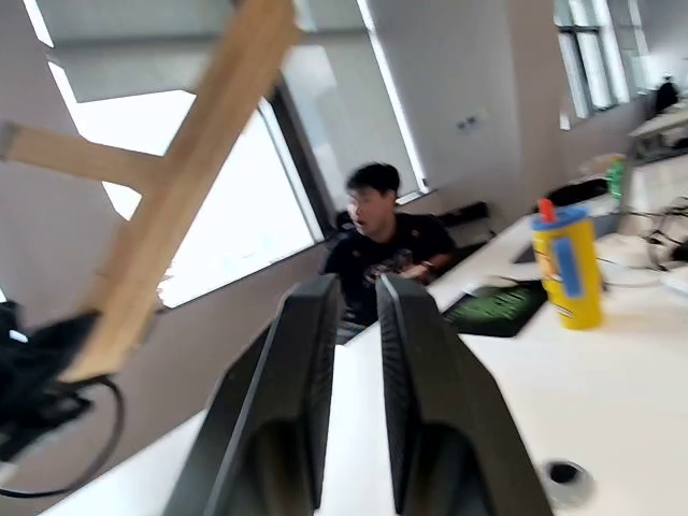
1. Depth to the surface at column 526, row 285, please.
~81.9 centimeters
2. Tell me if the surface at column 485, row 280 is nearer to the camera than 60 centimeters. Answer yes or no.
no
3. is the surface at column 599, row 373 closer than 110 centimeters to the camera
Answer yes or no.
yes
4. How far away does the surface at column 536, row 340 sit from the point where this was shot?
~58.8 centimeters
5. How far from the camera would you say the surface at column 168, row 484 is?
~59.0 centimeters
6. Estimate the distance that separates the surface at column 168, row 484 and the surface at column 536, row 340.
~71.4 centimeters
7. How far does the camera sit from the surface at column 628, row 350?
~47.8 centimeters
